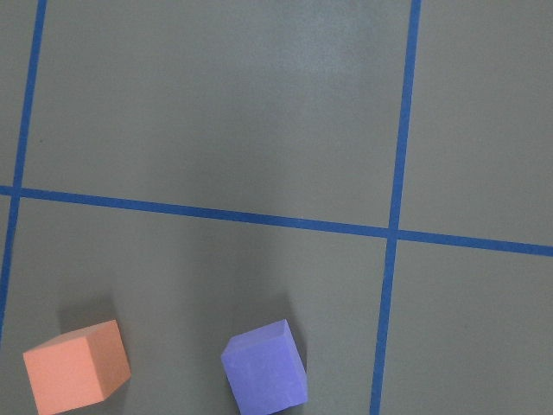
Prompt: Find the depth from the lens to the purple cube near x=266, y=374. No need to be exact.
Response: About 349 mm

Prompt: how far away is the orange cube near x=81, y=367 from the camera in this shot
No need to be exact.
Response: About 352 mm

